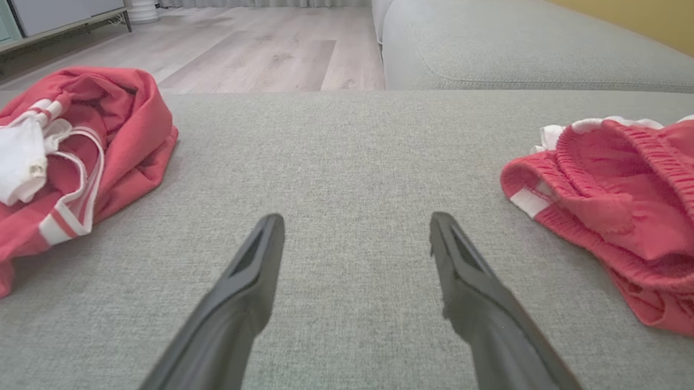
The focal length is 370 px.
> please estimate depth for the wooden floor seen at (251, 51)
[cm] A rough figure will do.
About 206 cm.
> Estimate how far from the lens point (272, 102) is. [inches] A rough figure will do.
It's about 16 in away.
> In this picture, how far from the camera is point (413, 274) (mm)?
It's roughly 185 mm from the lens.
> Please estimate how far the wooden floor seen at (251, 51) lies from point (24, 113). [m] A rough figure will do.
The distance is about 2.03 m.
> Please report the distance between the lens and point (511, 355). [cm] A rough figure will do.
Looks like 6 cm.
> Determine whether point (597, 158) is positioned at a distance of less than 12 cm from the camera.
No
